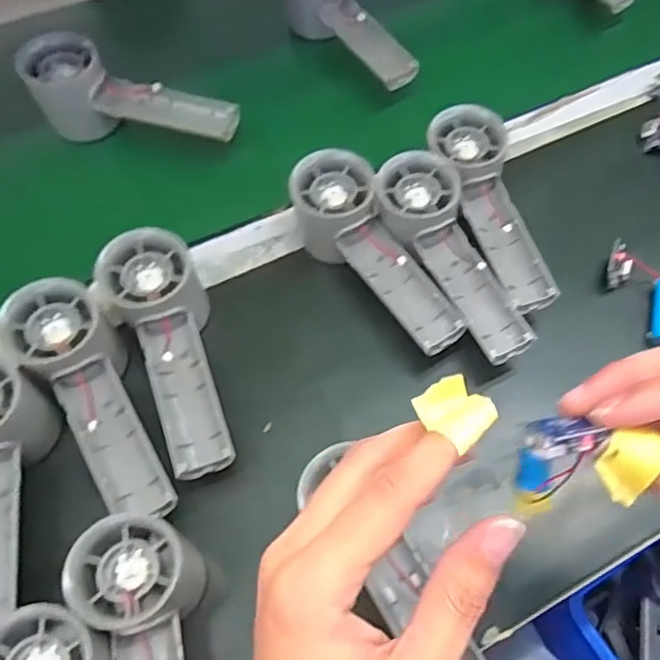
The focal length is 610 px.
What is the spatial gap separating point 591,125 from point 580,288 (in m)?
0.15

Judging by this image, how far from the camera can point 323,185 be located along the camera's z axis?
1.455ft

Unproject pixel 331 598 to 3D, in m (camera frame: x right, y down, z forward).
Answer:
(0.000, 0.081, 0.175)

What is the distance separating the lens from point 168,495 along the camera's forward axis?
0.36 metres

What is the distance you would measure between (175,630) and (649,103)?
20.73 inches

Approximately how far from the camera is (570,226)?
49.1cm

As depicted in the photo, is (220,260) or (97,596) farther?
(220,260)

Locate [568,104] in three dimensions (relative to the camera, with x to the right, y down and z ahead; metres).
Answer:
(0.203, -0.189, 0.522)

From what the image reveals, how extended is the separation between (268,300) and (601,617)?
755 millimetres

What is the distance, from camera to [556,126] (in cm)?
51.0

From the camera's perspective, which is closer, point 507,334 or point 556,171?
point 507,334

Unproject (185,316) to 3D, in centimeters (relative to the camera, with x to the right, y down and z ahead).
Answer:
(-9.1, -0.6, 41.2)

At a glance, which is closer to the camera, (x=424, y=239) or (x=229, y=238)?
(x=424, y=239)

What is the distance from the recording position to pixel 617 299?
17.18 inches

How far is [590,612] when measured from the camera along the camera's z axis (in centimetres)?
85.7

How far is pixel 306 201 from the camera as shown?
1.427ft

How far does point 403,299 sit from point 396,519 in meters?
0.25

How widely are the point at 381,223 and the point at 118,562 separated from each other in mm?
271

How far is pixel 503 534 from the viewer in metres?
0.18

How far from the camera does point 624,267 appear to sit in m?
0.43

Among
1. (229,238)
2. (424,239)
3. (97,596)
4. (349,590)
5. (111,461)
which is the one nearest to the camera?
(349,590)

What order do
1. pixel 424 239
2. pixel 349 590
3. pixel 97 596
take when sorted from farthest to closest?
pixel 424 239 → pixel 97 596 → pixel 349 590

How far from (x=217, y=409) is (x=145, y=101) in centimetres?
27.7
